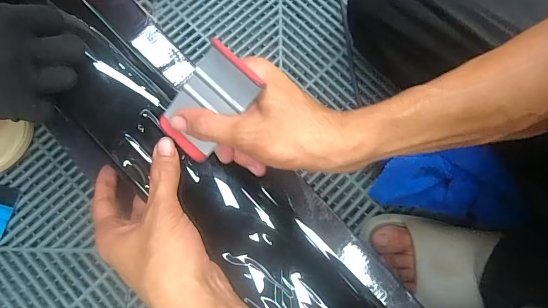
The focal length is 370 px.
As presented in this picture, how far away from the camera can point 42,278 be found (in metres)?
0.47

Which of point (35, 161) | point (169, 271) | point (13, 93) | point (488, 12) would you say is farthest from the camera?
point (35, 161)

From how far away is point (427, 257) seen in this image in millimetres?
455

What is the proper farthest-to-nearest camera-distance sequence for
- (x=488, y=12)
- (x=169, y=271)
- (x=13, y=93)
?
(x=488, y=12)
(x=13, y=93)
(x=169, y=271)

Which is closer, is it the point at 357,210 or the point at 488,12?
the point at 488,12

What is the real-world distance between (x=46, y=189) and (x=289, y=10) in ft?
1.46

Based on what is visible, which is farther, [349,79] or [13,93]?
[349,79]

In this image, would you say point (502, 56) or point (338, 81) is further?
point (338, 81)

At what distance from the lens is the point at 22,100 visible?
0.873ft

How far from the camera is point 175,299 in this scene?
0.23m

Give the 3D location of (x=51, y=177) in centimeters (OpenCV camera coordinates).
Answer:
(-30.9, 3.2, 50.0)

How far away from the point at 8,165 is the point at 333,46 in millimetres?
496

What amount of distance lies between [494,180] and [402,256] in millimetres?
145

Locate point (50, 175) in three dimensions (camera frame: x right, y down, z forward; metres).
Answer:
(-0.311, 0.029, 0.500)

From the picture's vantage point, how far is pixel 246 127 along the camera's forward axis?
0.843 feet

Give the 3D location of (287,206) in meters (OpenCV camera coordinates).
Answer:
(0.012, 0.050, 0.360)

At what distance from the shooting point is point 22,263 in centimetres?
47.3

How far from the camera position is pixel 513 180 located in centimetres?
46.8

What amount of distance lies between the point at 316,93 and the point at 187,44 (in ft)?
0.69

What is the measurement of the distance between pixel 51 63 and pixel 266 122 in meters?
0.17

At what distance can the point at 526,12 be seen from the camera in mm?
392

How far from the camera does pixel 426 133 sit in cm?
27.3

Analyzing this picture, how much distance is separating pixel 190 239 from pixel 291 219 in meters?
0.13
